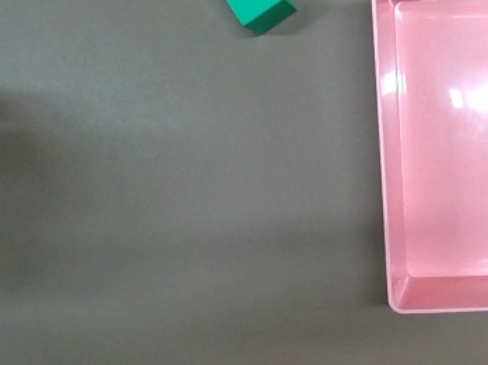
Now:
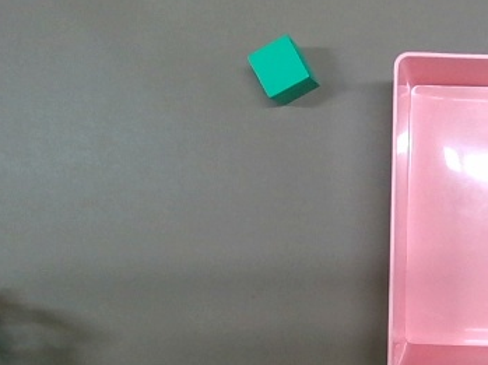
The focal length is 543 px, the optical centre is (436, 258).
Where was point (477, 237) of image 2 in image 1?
[475, 162]
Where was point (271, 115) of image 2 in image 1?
[249, 46]
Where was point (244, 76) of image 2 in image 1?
[215, 5]
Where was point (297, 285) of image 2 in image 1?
[293, 225]
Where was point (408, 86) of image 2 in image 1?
[391, 3]
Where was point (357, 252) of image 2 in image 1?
[351, 186]
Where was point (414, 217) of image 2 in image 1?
[408, 146]
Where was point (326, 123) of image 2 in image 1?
[307, 51]
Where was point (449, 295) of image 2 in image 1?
[450, 225]
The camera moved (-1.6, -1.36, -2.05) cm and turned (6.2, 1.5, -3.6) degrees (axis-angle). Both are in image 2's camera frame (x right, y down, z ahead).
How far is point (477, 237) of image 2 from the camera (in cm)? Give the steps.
Same point in image 1: (475, 162)
Lens distortion: small
With the camera's turn undone = (475, 162) rotated by (-6.2, -1.5, 3.6) degrees = (464, 224)
Parallax in x = 464 - 477 = -13 px
Pixels from centre = 464 - 436 = 28 px
Depth = (focal length * move right - pixels from centre * move ahead) / parallax = (543 * (-1.6) - 28 * (-2.05)) / (-13) = (-868.8 - (-57.4)) / (-13) = -811.4 / (-13) = 62.4 cm
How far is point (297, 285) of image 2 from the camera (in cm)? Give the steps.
Same point in image 1: (293, 225)
Lens distortion: small
With the camera's turn undone = (293, 225) rotated by (-6.2, -1.5, 3.6) degrees = (278, 274)
Parallax in x = 278 - 297 = -19 px
Pixels from centre = 278 - 436 = -158 px
Depth = (focal length * move right - pixels from centre * move ahead) / parallax = (543 * (-1.6) - (-158) * (-2.05)) / (-19) = (-868.8 - 323.9) / (-19) = -1192.7 / (-19) = 62.8 cm
